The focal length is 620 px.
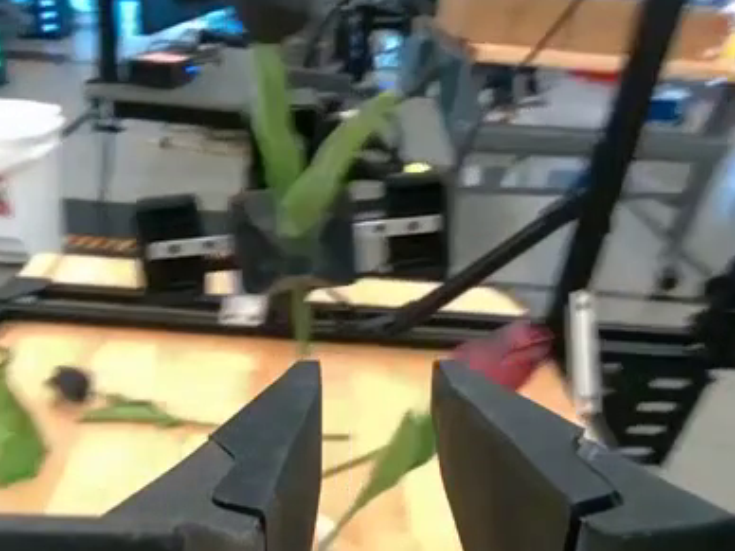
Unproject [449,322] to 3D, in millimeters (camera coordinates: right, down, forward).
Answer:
(113, 66, 865)

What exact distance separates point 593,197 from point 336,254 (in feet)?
1.635

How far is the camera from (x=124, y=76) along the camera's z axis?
1.293 meters

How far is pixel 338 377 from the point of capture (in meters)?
0.749

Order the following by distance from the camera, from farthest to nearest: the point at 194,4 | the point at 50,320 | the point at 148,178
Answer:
the point at 148,178 → the point at 194,4 → the point at 50,320

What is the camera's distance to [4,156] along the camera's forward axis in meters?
2.145

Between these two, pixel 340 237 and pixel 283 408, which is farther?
pixel 340 237

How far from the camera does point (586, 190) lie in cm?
74.3

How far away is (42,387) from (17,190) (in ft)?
6.295

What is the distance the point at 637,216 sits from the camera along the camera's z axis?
3.591 meters

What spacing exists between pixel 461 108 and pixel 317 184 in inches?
85.86

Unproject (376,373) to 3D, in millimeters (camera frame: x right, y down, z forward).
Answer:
(9, 123, 768)

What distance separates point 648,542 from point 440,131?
5.157ft

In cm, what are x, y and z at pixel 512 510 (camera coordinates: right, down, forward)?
(1.7, 2.8, 7.4)

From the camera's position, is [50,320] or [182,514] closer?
[182,514]

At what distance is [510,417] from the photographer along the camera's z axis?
0.082 metres

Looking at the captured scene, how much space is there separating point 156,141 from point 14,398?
12.006 feet

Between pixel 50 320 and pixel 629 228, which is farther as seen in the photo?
pixel 629 228

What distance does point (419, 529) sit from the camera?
56.9 centimetres

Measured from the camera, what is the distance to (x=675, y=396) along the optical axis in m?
0.887

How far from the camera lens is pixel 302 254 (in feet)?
0.973

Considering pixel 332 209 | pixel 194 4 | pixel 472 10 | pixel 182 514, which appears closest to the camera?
pixel 182 514

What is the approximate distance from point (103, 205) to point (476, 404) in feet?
10.420
